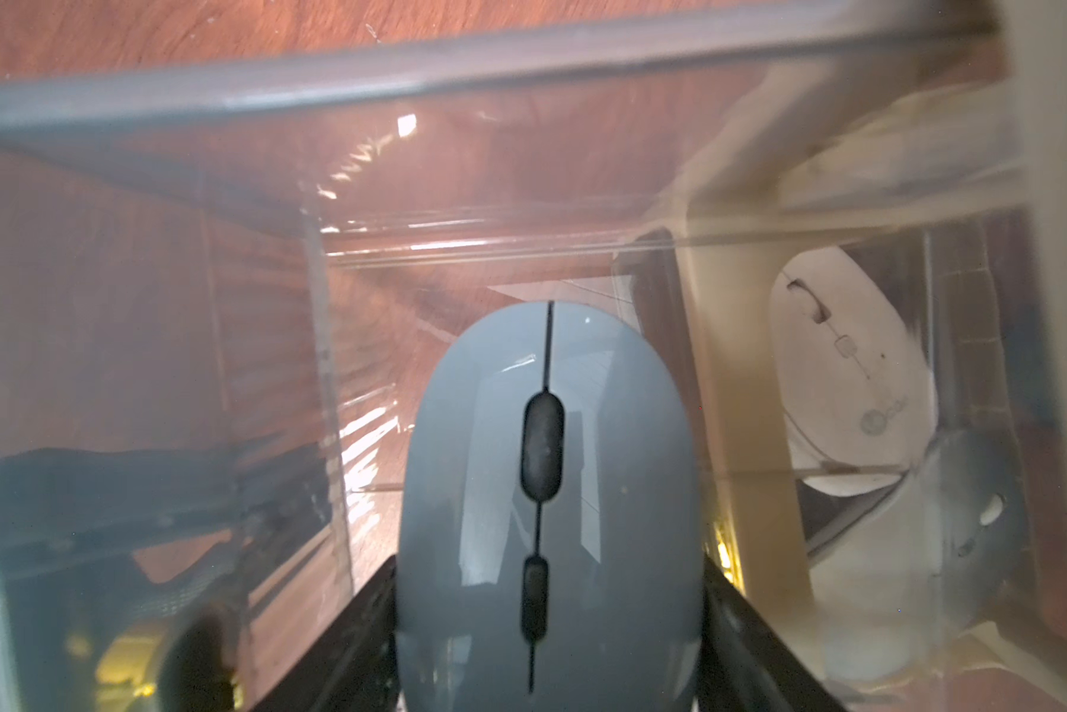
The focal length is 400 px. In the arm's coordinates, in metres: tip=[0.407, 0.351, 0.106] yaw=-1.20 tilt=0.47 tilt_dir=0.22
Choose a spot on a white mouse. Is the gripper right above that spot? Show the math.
White mouse: at (551, 574)
Spot straight below the gripper: (557, 580)
Error right in the image ≈ -0.003 m
Error up in the image ≈ 0.012 m
Image right, in the arm's axes = (cos(yaw), sin(yaw)) = (cos(-1.20), sin(-1.20)) = (0.362, -0.932)
Image up, in the arm's axes = (-sin(yaw), cos(yaw)) = (0.932, 0.362)
Move = error right × image right + error up × image up = -0.003 × (0.362, -0.932) + 0.012 × (0.932, 0.362) = (0.010, 0.007) m
New position = tip + move = (0.407, 0.351) + (0.010, 0.007) = (0.417, 0.358) m
Distance to move = √(0.010² + 0.007²) = 0.012 m
Lined up (within 0.02 m)? 0.012 < 0.02, so yes
